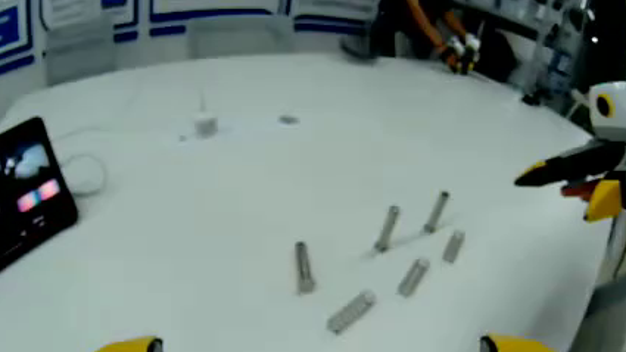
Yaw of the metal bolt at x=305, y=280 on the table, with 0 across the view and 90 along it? 82°
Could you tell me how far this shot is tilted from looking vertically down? 57°
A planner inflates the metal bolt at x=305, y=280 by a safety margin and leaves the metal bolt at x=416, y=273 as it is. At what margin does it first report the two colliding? 8.7 cm
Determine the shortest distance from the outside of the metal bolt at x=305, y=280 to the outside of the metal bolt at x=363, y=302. 3.7 cm
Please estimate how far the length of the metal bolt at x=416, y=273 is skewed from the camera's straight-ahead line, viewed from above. 33°
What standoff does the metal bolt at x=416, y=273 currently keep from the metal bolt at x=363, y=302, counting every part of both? 3.3 cm
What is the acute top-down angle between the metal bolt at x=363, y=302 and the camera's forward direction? 42°
